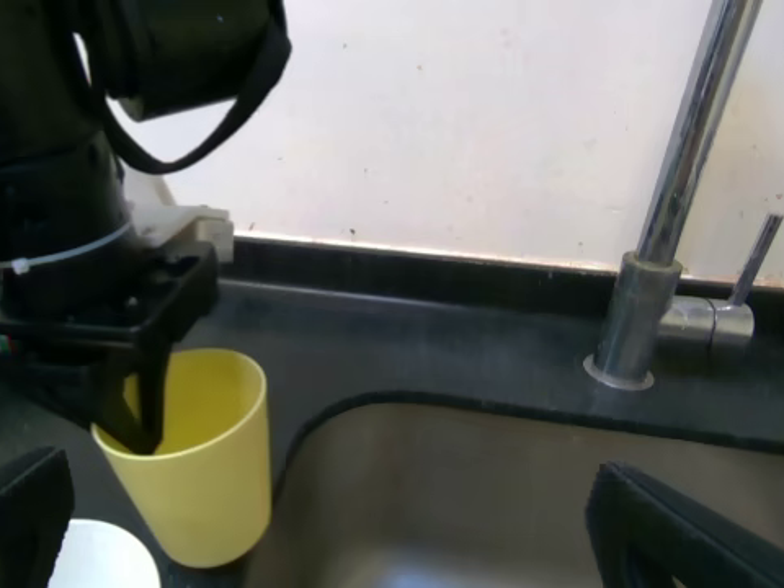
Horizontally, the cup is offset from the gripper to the left.
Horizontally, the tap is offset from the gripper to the right.
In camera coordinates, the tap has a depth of 339 millimeters.
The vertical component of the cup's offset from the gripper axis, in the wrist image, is 89 millimeters down.
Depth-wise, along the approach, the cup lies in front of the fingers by 85 millimeters.
